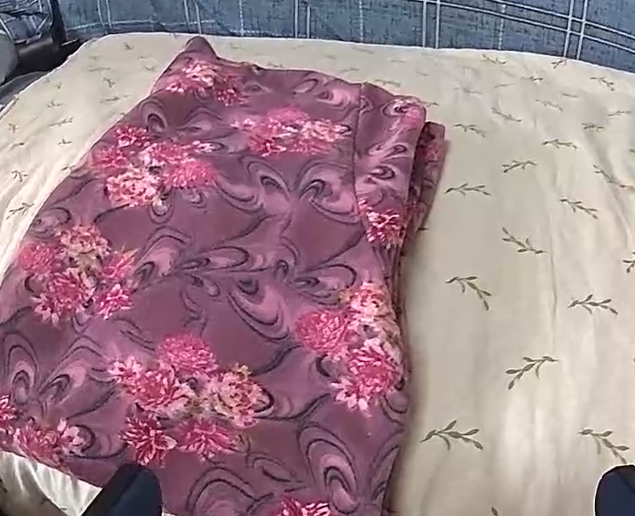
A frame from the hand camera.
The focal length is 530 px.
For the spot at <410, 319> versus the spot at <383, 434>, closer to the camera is the spot at <383, 434>.
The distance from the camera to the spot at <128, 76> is 49 cm.
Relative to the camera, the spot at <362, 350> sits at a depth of 21 cm.
